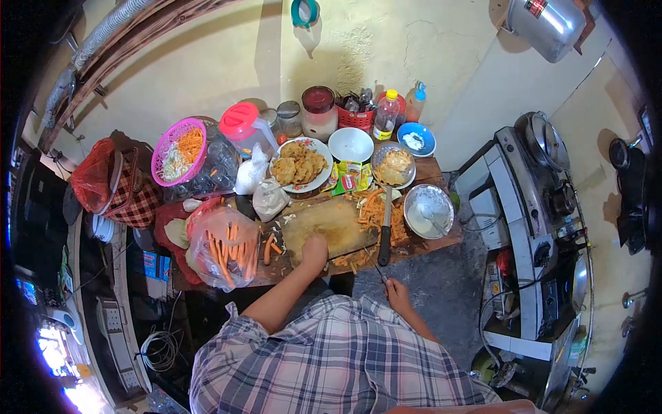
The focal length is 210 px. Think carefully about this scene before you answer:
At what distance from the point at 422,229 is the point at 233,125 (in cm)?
69.0

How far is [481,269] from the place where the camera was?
4.692 ft

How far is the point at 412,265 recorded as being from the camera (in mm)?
1432

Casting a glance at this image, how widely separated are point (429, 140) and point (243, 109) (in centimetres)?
67.1

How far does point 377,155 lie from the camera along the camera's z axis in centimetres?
71.8

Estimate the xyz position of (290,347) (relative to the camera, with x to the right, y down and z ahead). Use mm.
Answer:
(-56, 184, 219)

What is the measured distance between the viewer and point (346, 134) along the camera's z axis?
0.73 meters

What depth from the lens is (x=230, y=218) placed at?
0.65 metres

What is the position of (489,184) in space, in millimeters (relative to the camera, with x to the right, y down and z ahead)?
(1160, -131, 1297)

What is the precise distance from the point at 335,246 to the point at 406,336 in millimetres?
410

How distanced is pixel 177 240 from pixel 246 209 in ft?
1.00

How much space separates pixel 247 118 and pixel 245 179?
0.19 meters

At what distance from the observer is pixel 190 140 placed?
0.62 meters

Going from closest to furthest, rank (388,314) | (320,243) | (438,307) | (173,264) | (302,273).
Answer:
(388,314) < (302,273) < (320,243) < (173,264) < (438,307)

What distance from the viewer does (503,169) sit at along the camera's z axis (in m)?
1.06

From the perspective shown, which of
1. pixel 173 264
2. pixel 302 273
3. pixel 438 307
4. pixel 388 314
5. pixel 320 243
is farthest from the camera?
pixel 438 307

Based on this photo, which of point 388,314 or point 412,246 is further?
point 412,246

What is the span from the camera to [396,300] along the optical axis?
1.672 ft

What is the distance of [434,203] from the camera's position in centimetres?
68.5

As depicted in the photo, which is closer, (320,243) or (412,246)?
(320,243)

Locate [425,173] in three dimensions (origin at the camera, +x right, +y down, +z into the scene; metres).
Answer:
(0.343, -0.107, 0.759)

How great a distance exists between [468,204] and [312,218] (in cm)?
153.3
